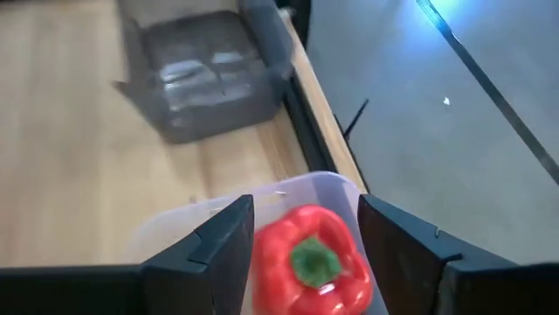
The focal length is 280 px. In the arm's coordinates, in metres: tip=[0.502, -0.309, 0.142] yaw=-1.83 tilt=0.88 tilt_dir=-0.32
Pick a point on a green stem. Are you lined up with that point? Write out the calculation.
Green stem: at (311, 262)
Spot straight below the gripper: (295, 243)
Gap right in the picture: about 0.008 m
Gap up in the picture: about -0.010 m
Picture right, in the arm's axes = (cos(yaw), sin(yaw)) = (cos(-1.83), sin(-1.83)) = (-0.256, -0.967)
Picture up, in the arm's axes = (-sin(yaw), cos(yaw)) = (0.967, -0.256)
Move = gap right * picture right + gap up * picture up = 0.008 * (-0.256, -0.967) + (-0.010) * (0.967, -0.256) = (-0.012, -0.005) m
New position = tip + move = (0.502, -0.309) + (-0.012, -0.005) = (0.490, -0.314) m
Length of the move = sqrt((-0.012)^2 + (-0.005)^2) = 0.013 m
Lined up (within 0.02 m)? 0.013 < 0.02, so yes
